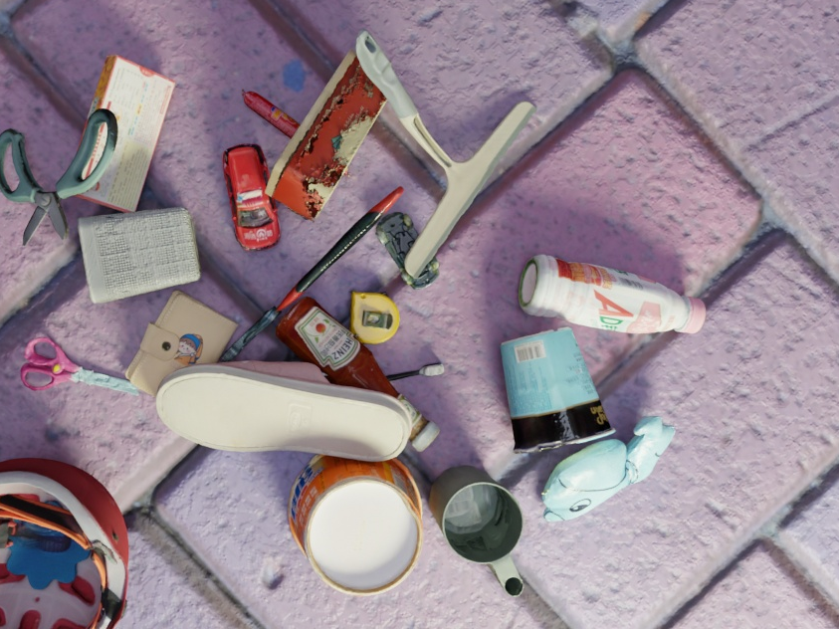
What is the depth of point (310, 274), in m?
0.957
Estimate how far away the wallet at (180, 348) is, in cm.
100.9
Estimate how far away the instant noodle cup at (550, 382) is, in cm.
98.6
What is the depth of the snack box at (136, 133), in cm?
98.9
